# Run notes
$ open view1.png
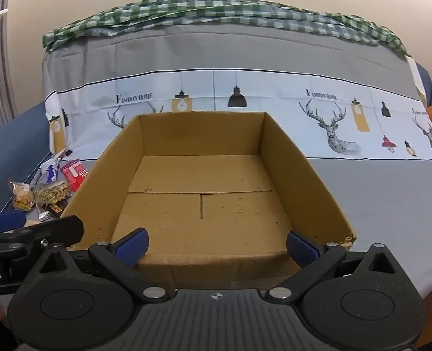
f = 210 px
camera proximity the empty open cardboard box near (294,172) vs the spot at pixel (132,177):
The empty open cardboard box near (294,172)
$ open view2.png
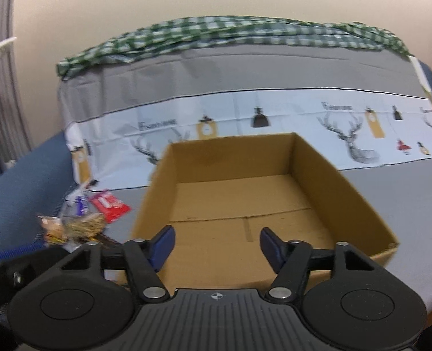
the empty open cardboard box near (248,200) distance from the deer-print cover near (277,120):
13 inches
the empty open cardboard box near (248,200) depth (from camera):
16 inches
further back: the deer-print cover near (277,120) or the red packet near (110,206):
The deer-print cover
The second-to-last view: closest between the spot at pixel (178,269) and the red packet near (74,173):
The spot at pixel (178,269)
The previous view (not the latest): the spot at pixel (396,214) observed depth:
13 inches
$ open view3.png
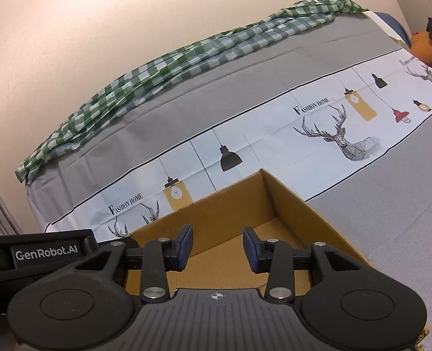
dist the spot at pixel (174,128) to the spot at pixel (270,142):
10 inches
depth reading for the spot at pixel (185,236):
4 inches
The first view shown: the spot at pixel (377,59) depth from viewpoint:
24 inches
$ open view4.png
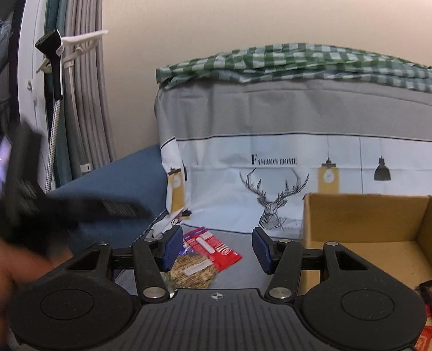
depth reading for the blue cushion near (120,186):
16 inches
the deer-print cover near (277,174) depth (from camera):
22 inches
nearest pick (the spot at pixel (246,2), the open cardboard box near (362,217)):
The open cardboard box near (362,217)
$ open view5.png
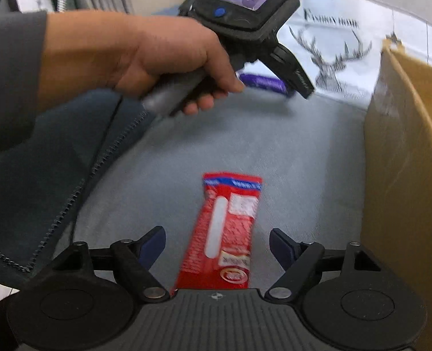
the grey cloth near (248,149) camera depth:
10 inches
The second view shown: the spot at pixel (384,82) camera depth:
25 inches
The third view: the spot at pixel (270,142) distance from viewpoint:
22 inches
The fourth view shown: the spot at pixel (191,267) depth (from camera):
13 inches
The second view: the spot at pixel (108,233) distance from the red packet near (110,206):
3 inches
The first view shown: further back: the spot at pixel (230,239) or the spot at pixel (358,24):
The spot at pixel (358,24)
